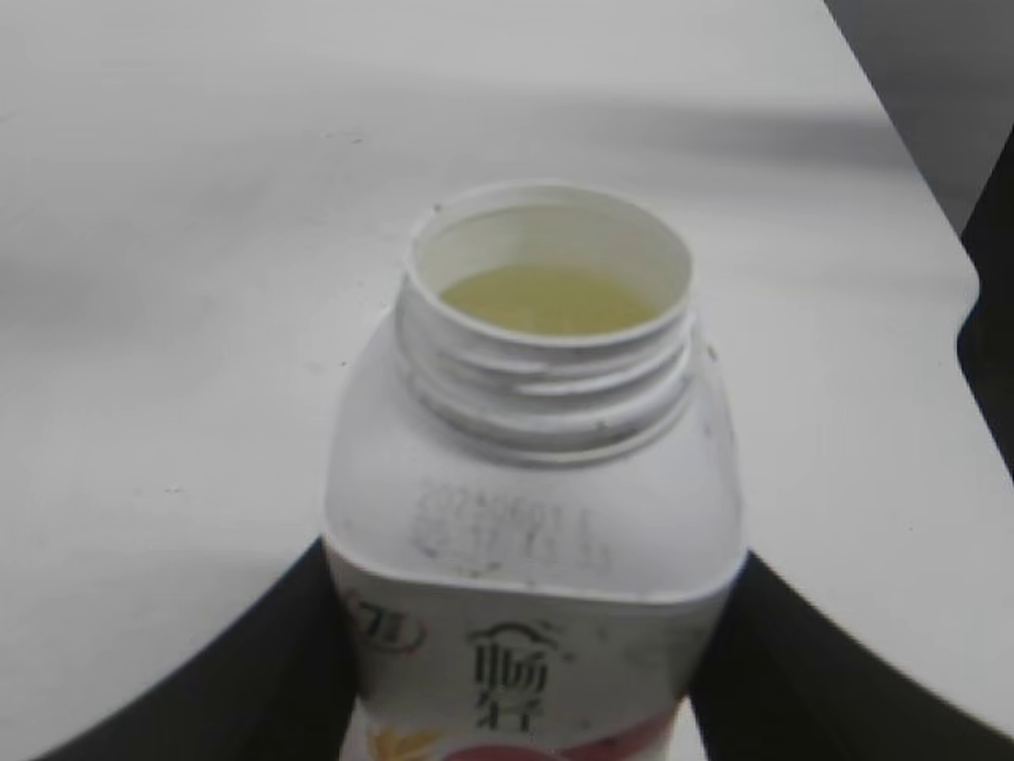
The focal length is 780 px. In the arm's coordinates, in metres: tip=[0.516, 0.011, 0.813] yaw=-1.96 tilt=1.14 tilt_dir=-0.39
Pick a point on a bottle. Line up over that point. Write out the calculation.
Bottle: pixel (533, 535)
Spot straight below the gripper: (524, 585)
Offset right in the picture ≈ 0.000 m
Offset up in the picture ≈ -0.012 m (measured parallel to the ground, though from here the point appears above the landing spot)
Picture right, in the arm's axes = (cos(yaw), sin(yaw)) = (cos(-1.96), sin(-1.96)) = (-0.379, -0.925)
Picture up, in the arm's axes = (-sin(yaw), cos(yaw)) = (0.925, -0.379)
Move = offset right * picture right + offset up * picture up = 0.000 * (-0.379, -0.925) + (-0.012) * (0.925, -0.379) = (-0.011, 0.005) m
New position = tip + move = (0.516, 0.011) + (-0.011, 0.005) = (0.505, 0.016) m
Distance to move = sqrt((-0.011)^2 + 0.005^2) = 0.012 m
Lined up already (within 0.02 m)? 0.012 < 0.02, so yes
